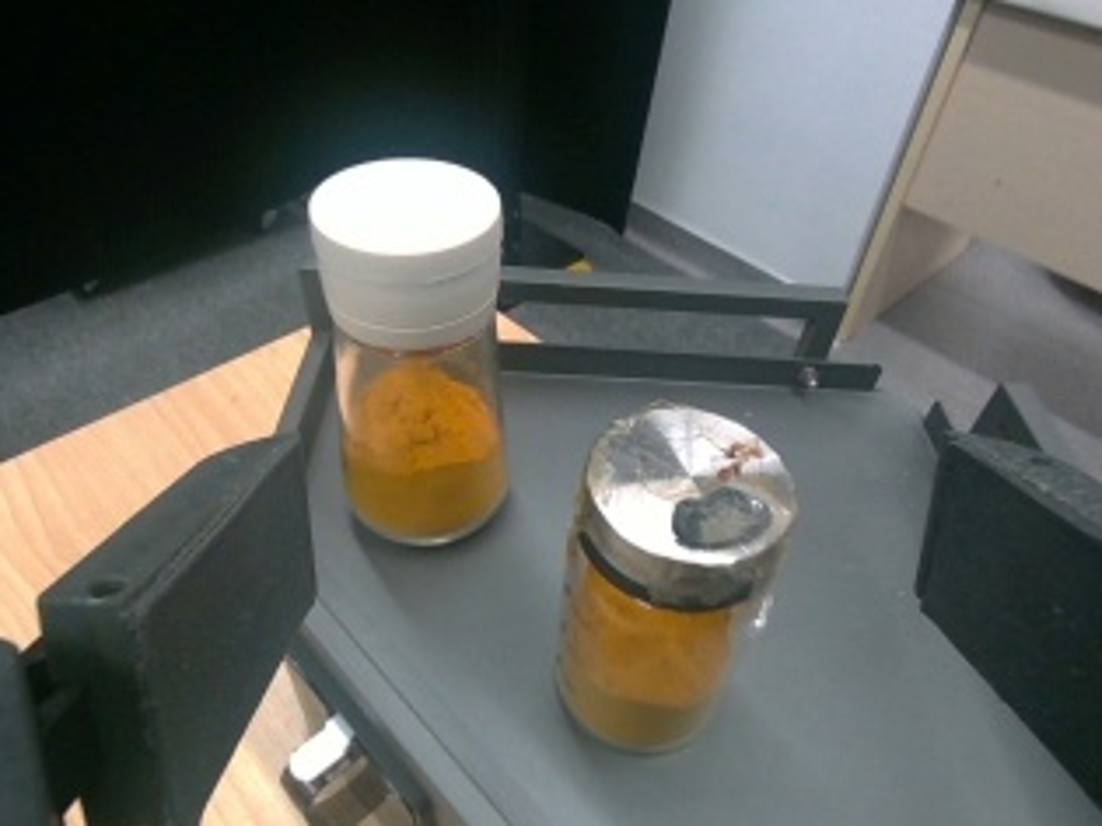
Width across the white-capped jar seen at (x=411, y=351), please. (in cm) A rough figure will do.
5 centimeters
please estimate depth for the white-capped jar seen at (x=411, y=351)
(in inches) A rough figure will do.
9 inches
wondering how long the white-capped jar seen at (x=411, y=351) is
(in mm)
141 millimeters
